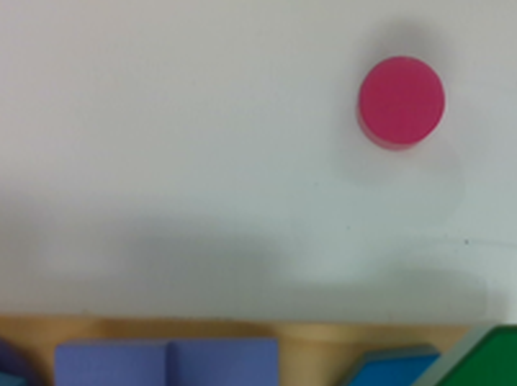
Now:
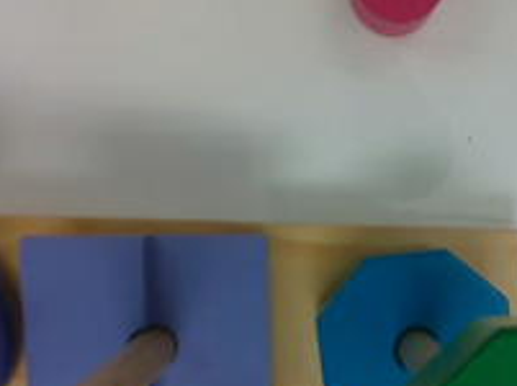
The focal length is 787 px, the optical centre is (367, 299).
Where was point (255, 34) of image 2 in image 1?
[270, 149]
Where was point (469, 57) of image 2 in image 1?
[465, 169]
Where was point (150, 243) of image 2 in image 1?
[171, 349]
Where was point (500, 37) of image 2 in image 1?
[494, 150]
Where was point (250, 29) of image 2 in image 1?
[266, 144]
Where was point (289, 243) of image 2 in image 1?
[298, 340]
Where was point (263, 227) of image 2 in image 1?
[275, 326]
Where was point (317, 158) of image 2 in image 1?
[325, 259]
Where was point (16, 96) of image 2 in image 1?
[53, 205]
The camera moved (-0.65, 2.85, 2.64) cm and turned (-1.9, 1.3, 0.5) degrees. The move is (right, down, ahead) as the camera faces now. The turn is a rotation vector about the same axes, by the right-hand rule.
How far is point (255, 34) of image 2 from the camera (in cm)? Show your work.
In image 1: (270, 149)
Lens distortion: small
Corrected for the turn = (270, 149) rotated by (1.9, -1.3, -0.5) degrees = (250, 122)
Shift in y = 122 − 34 = 88 px
Pixels from centre = 122 − 299 = -177 px
Depth = (focal length × move down − pixels from centre × move ahead) ÷ shift = (787 × 2.85 − (-177) × 2.64) ÷ 88 = (2242.95 − (-467.28)) ÷ 88 = 2710.23 ÷ 88 = 30.8 cm
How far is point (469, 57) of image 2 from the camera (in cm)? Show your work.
In image 1: (465, 169)
Lens distortion: small
Corrected for the turn = (465, 169) rotated by (1.9, -1.3, -0.5) degrees = (446, 142)
Shift in y = 142 − 57 = 85 px
Pixels from centre = 142 − 299 = -157 px
Depth = (focal length × move down − pixels from centre × move ahead) ÷ shift = (787 × 2.85 − (-157) × 2.64) ÷ 85 = (2242.95 − (-414.48)) ÷ 85 = 2657.43 ÷ 85 = 31.3 cm
